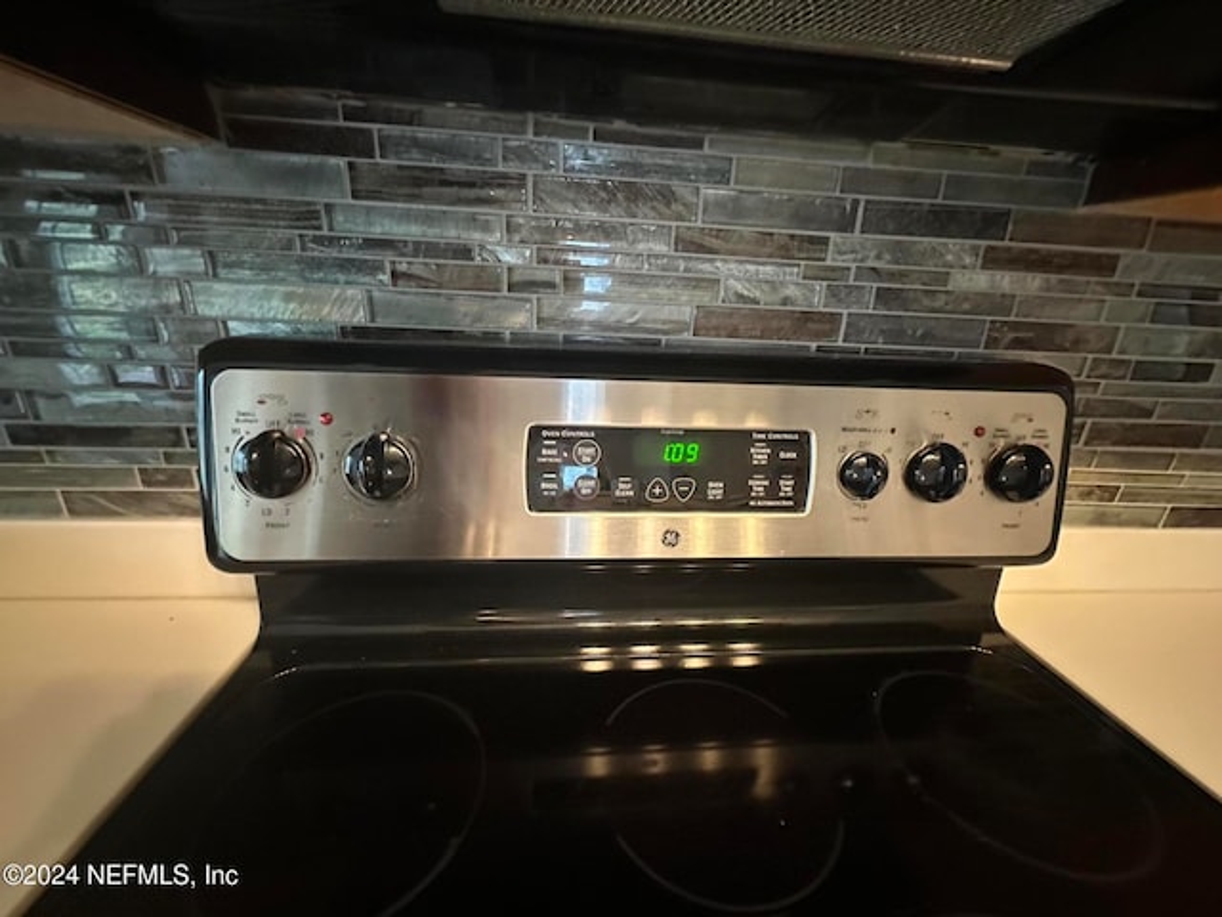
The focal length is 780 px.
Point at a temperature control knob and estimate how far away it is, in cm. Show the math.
Pixel: (272, 465)
Edges: (233, 465), (308, 465)
Size in the image = 308 - 233 = 75 px
Actual size ≈ 5.9 cm
Depth = focal length * actual size / size in the image = 780 * 5.9 / 75 = 61.4 cm
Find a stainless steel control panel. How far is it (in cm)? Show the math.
Pixel: (613, 467)
Edges: (209, 467), (1056, 474)
Size in the image = sqrt((1056 - 209)^2 + (474 - 467)^2) = 847 px
Actual size ≈ 71.1 cm
Depth = focal length * actual size / size in the image = 780 * 71.1 / 847 = 65.5 cm
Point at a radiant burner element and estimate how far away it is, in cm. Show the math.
Pixel: (1020, 772)
Edges: (883, 688), (1158, 860)
Size in the image = sqrt((1158 - 883)^2 + (860 - 688)^2) = 324 px
Actual size ≈ 24.9 cm
Depth = focal length * actual size / size in the image = 780 * 24.9 / 324 = 59.9 cm
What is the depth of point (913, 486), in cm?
67.7
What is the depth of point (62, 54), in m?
0.471
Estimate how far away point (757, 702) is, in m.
0.657
